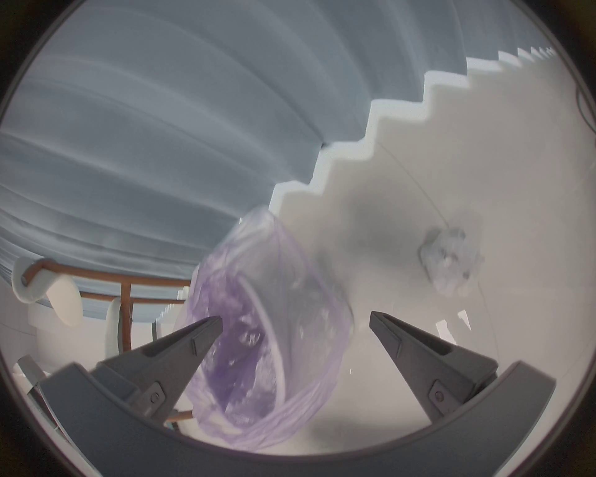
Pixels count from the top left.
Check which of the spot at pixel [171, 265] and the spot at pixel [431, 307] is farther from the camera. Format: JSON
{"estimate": "spot at pixel [171, 265]"}
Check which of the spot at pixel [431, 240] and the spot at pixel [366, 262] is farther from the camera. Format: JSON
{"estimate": "spot at pixel [366, 262]"}
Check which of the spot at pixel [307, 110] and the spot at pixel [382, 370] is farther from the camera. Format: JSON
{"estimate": "spot at pixel [307, 110]"}
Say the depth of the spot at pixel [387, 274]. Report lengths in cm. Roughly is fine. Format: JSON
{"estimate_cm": 28}
